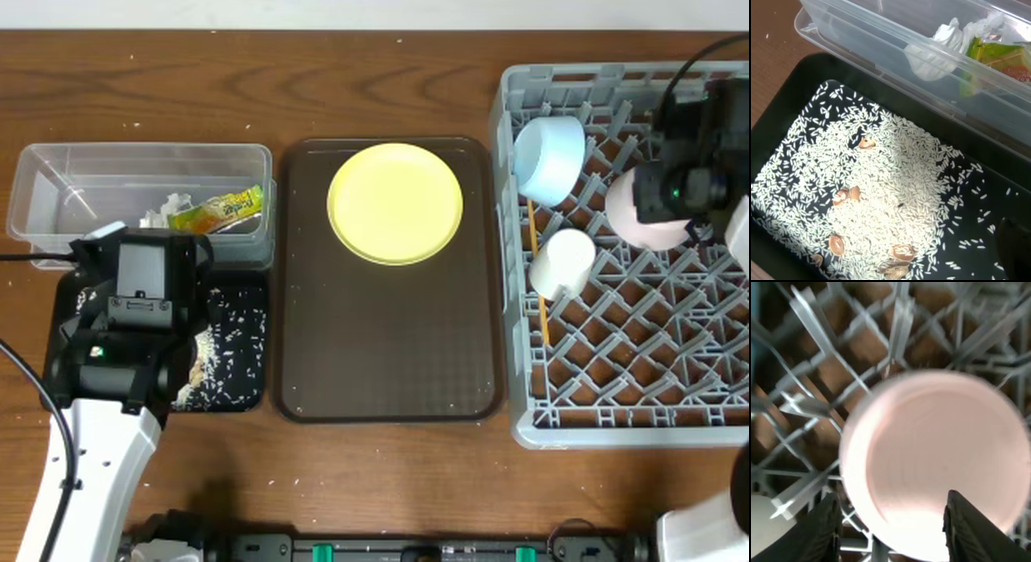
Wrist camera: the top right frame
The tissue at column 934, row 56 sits 5.4 inches from the gripper's fingertips.
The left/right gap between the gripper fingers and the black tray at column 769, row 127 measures 3.9 inches to the left.
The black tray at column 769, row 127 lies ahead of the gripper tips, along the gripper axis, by 6.6 inches.
